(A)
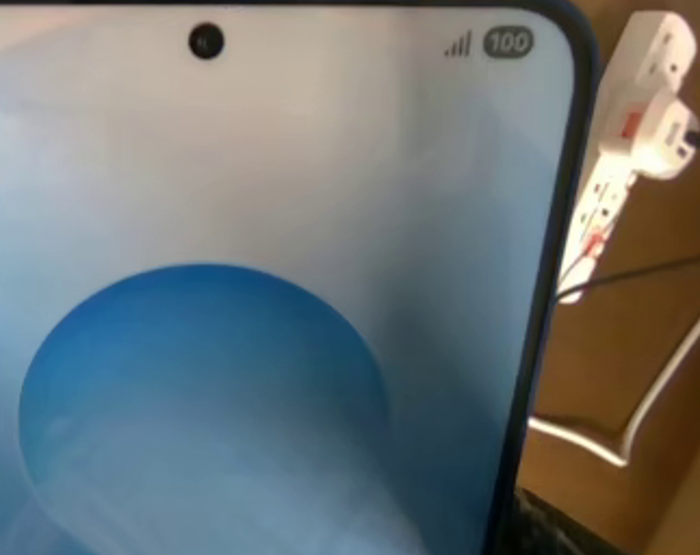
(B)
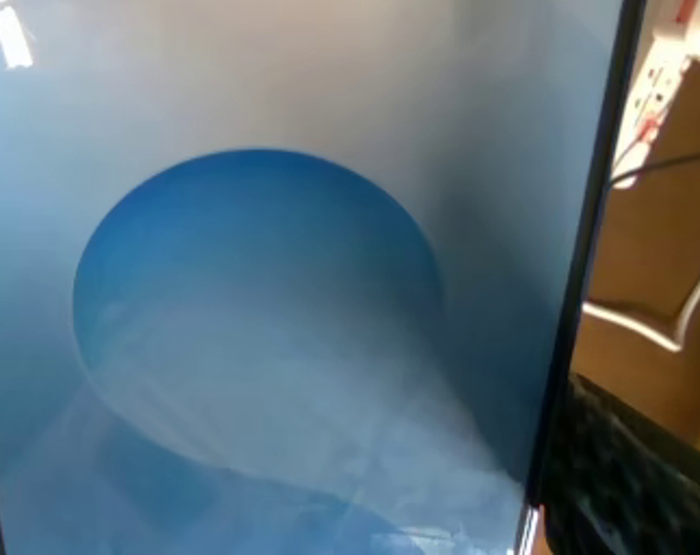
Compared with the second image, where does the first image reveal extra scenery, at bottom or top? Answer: top
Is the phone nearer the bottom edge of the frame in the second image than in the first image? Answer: no
